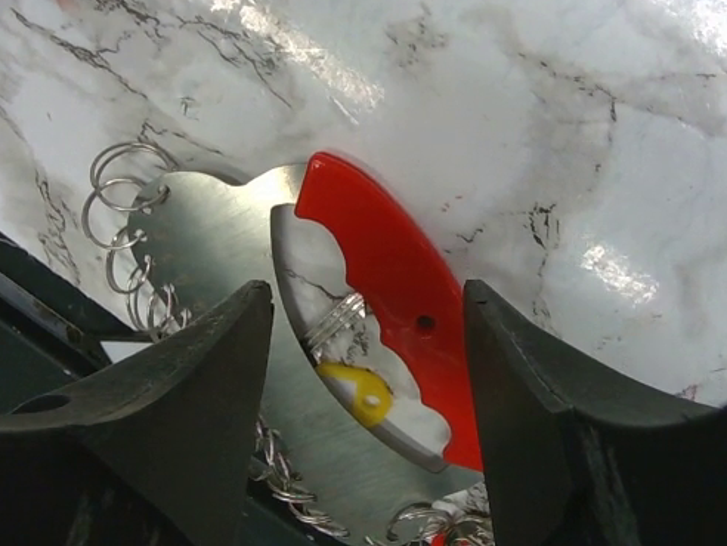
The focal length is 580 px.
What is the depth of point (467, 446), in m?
0.192
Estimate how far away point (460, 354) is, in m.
0.179
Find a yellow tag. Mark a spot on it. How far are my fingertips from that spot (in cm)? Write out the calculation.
Where the fingertips would meet: at (364, 294), depth ≈ 14.9 cm
Yellow tag: at (373, 400), depth ≈ 19.5 cm
Ahead = object depth - fingertip depth = 19.5 - 14.9 = 4.6 cm
Right of the fingertips ≈ 0.1 cm
Down from the fingertips ≈ 4.2 cm
Total distance = sqrt(ahead^2 + right^2 + down^2) = sqrt(4.6^2 + 0.1^2 + 4.2^2) = 6.2 cm
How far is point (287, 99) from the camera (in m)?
0.165
